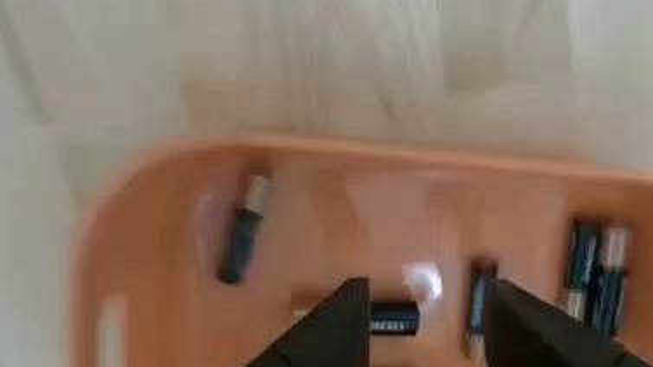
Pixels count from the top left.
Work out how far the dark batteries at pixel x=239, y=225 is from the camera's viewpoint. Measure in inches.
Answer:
8.0
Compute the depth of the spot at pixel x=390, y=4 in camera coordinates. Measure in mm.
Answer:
189
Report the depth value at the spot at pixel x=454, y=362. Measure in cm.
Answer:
22.7
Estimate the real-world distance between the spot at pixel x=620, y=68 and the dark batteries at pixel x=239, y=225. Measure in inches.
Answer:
5.9
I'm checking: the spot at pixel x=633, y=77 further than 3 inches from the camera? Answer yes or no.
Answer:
yes
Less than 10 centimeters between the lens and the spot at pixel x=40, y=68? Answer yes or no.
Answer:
no
